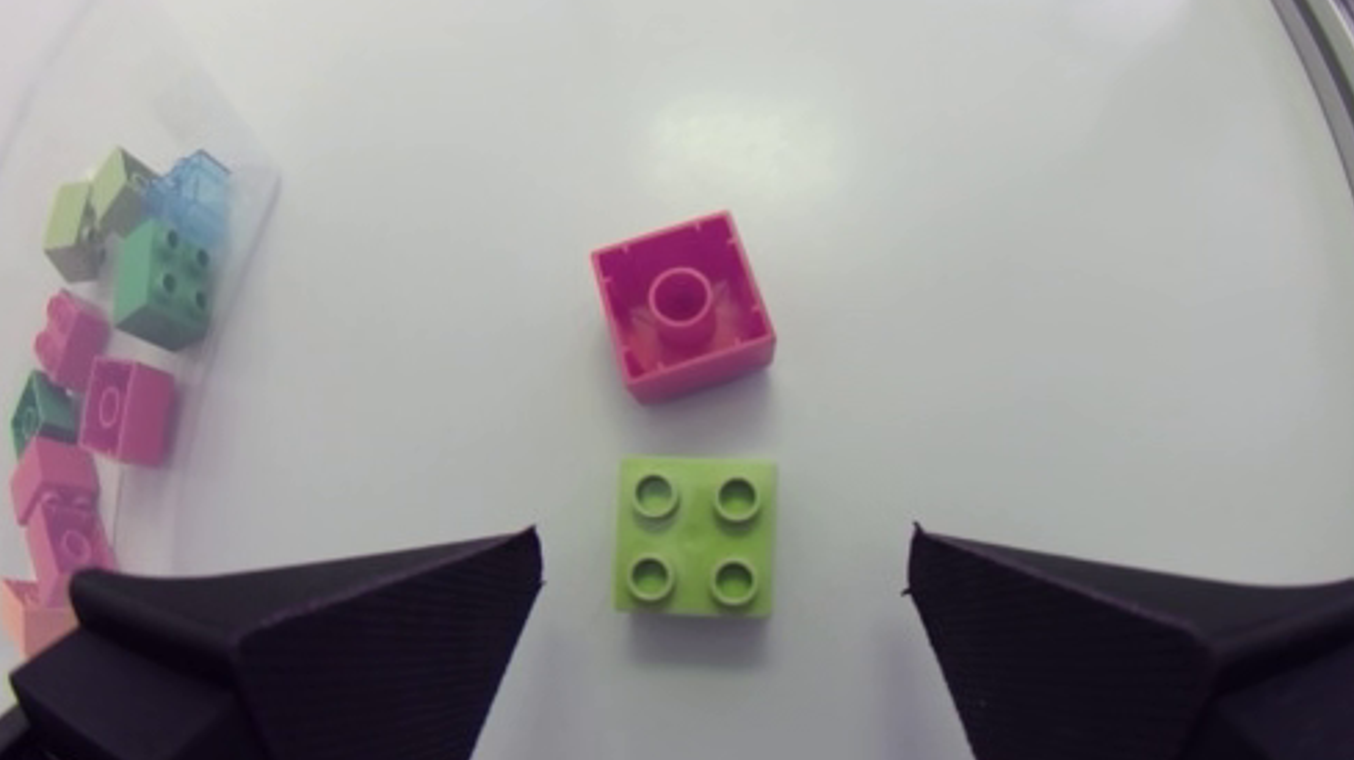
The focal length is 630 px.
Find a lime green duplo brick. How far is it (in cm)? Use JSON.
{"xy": [697, 534], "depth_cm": 12.0}
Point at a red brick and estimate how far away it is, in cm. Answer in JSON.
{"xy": [683, 305], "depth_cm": 13.5}
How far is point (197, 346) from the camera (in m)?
0.151
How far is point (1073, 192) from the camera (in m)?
0.157
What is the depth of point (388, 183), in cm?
16.5
